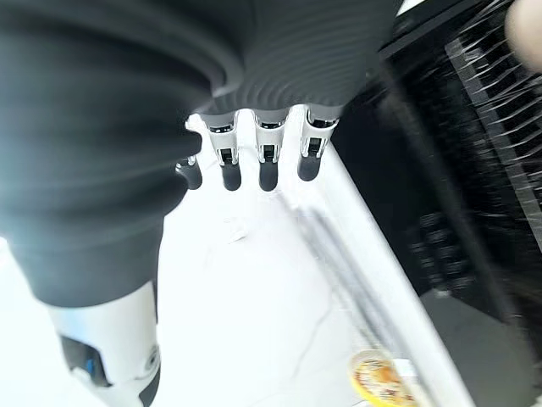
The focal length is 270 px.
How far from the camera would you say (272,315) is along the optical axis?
725mm

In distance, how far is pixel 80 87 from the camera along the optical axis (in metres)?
0.04

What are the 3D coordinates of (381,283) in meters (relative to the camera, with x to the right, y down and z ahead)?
(0.156, 0.085, 0.337)

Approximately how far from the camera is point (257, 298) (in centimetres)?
71.7

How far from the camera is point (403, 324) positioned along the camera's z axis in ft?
1.09

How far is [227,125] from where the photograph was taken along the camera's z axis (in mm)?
142

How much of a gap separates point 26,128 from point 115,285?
1.34 inches

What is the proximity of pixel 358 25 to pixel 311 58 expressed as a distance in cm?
1.3

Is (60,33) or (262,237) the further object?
(262,237)

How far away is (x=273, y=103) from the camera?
9.1 centimetres

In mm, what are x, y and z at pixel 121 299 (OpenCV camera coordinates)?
(-31, 19, 61)

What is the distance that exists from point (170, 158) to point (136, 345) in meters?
0.05

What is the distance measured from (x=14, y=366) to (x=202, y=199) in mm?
596

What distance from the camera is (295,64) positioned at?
0.242ft

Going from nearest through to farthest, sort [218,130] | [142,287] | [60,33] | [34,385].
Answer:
[60,33]
[142,287]
[218,130]
[34,385]

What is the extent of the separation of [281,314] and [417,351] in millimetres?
428

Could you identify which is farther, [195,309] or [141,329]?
[195,309]

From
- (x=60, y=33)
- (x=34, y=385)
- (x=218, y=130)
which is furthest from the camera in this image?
(x=34, y=385)

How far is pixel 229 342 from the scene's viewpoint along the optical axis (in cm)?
71.7

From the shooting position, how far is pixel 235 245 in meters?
0.70

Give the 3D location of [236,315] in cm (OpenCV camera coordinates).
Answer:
(-5.6, 26.3, 71.5)

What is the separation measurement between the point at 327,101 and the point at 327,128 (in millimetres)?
44
